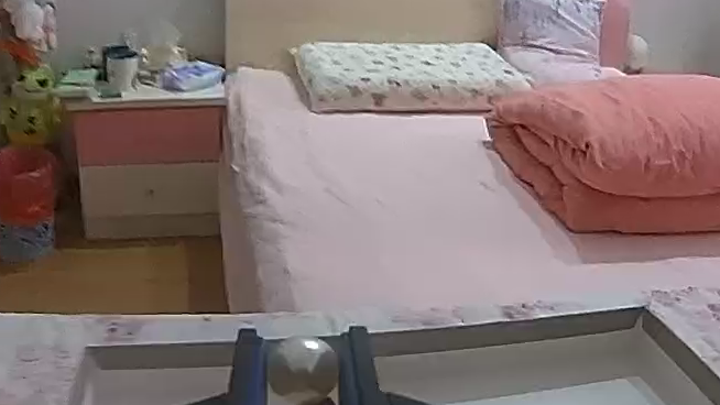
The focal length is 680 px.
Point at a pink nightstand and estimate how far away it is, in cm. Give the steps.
Location: (149, 145)
Edges: (144, 86), (150, 236)
Size in pixels = √((150 - 144)² + (236 - 86)²) = 150 px
Actual size ≈ 45.6 cm
Depth = focal length · actual size / size in pixels = 680 · 45.6 / 150 = 206.7 cm
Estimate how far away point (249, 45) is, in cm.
212.4
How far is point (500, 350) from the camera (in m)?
0.355
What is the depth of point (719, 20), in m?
2.430
